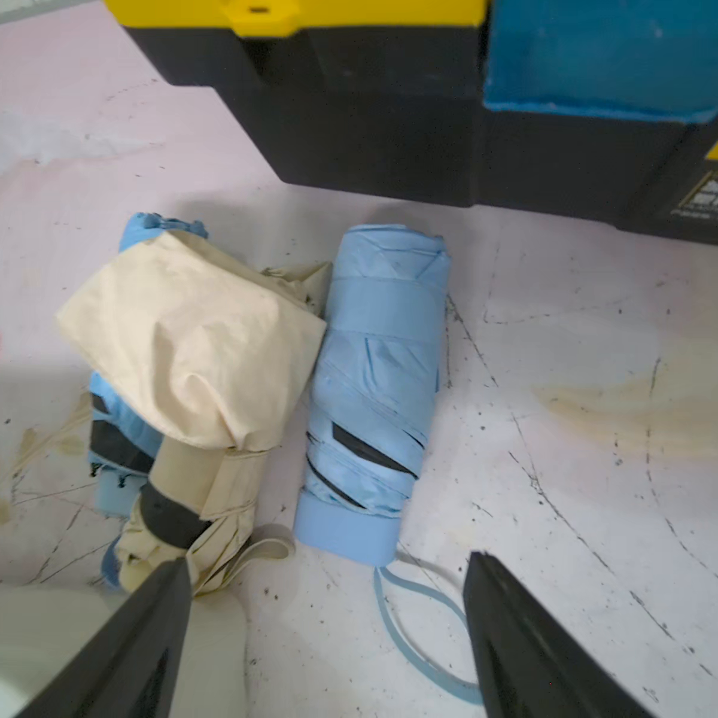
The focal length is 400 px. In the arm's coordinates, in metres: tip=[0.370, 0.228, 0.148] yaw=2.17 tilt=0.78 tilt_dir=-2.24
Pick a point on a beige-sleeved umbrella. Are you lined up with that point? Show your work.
Beige-sleeved umbrella: pixel (198, 335)
Going straight down, the gripper lands at: (388, 526)
Offset right in the picture ≈ -0.063 m
Offset up in the picture ≈ 0.072 m
Picture right, in the arm's axes = (cos(yaw), sin(yaw)) = (cos(2.17), sin(2.17)) = (-0.564, 0.826)
Picture up, in the arm's axes = (-sin(yaw), cos(yaw)) = (-0.826, -0.564)
Move = offset right × picture right + offset up × picture up = -0.063 × (-0.564, 0.826) + 0.072 × (-0.826, -0.564) = (-0.024, -0.093) m
New position = tip + move = (0.370, 0.228) + (-0.024, -0.093) = (0.346, 0.135) m
Distance to move = √((-0.024)² + (-0.093)²) = 0.096 m
Lined up (within 0.02 m)? 0.096 ≥ 0.02, so no
